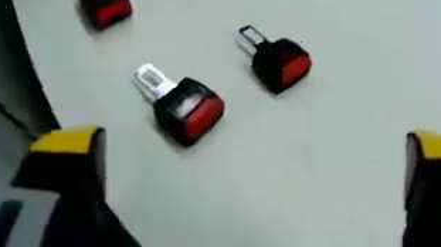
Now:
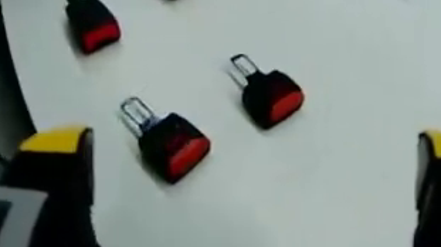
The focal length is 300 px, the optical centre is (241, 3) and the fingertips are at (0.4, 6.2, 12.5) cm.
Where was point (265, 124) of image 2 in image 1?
[276, 88]
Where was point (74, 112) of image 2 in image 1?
[87, 87]
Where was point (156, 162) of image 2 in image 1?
[171, 126]
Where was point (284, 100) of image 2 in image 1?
[293, 64]
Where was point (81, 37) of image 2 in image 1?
[93, 14]
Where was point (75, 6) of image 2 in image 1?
out of view
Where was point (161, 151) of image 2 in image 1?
[176, 115]
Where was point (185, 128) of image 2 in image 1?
[198, 90]
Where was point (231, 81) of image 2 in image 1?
[240, 50]
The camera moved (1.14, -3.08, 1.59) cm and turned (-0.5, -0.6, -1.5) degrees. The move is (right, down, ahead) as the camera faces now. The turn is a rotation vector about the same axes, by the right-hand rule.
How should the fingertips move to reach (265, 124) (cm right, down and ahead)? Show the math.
Match in image 1: (276, 88)
Lens distortion: too large to triangulate
Depth by eye ≈ 25.5 cm
Right of the camera ≈ 2.2 cm
Down from the camera ≈ 10.8 cm
From the fingertips = (right, down, depth) − fingertips = (2.2, 10.8, 25.5) − (0.4, 6.2, 12.5) = (1.8, 4.6, 13.0) cm
Between the fingers? no
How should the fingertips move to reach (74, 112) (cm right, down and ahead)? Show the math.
Match in image 1: (87, 87)
Lens distortion: too large to triangulate
Depth by eye ≈ 23.4 cm
Right of the camera ≈ -15.5 cm
Down from the camera ≈ 10.1 cm
From the fingertips = (right, down, depth) − fingertips = (-15.5, 10.1, 23.4) − (0.4, 6.2, 12.5) = (-15.9, 3.9, 10.9) cm
Between the fingers? no
